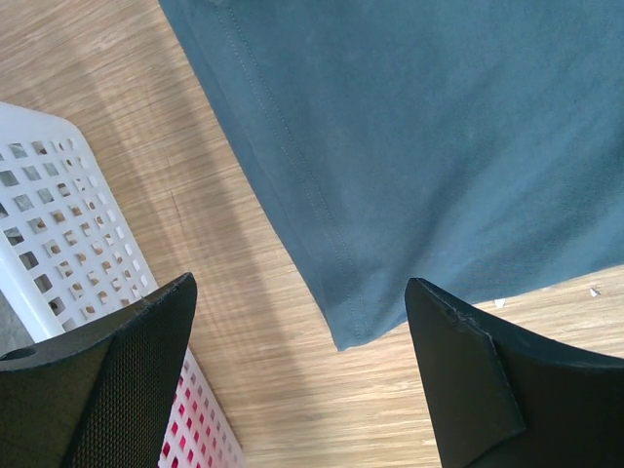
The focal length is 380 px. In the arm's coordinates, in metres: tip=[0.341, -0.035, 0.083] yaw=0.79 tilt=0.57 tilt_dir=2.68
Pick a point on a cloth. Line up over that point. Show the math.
Cloth: pixel (436, 140)
Spot straight below the gripper: (330, 228)
Offset right in the picture ~ 0.051 m
Offset up in the picture ~ 0.049 m
Picture right, in the arm's axes = (cos(yaw), sin(yaw)) = (cos(0.79), sin(0.79)) = (0.704, 0.710)
Picture up, in the arm's axes = (-sin(yaw), cos(yaw)) = (-0.710, 0.704)
Move = offset right * picture right + offset up * picture up = 0.051 * (0.704, 0.710) + 0.049 * (-0.710, 0.704) = (0.001, 0.071) m
Goal = tip + move = (0.341, -0.035) + (0.001, 0.071) = (0.342, 0.036) m
Distance to move = sqrt(0.001**2 + 0.071**2) = 0.071 m
Lined up before the move (within 0.02 m)? 0.071 >= 0.02, so no
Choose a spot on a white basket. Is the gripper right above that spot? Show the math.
White basket: pixel (72, 262)
Spot straight below the gripper: (330, 228)
Offset right in the picture ~ -0.106 m
Offset up in the picture ~ -0.001 m
Picture right, in the arm's axes = (cos(yaw), sin(yaw)) = (cos(0.79), sin(0.79)) = (0.704, 0.710)
Picture up, in the arm's axes = (-sin(yaw), cos(yaw)) = (-0.710, 0.704)
Move = offset right * picture right + offset up * picture up = -0.106 * (0.704, 0.710) + (-0.001) * (-0.710, 0.704) = (-0.074, -0.076) m
Goal = tip + move = (0.341, -0.035) + (-0.074, -0.076) = (0.267, -0.111) m
Distance to move = sqrt((-0.074)**2 + (-0.076)**2) = 0.106 m
Lined up (within 0.02 m)? 0.106 >= 0.02, so no
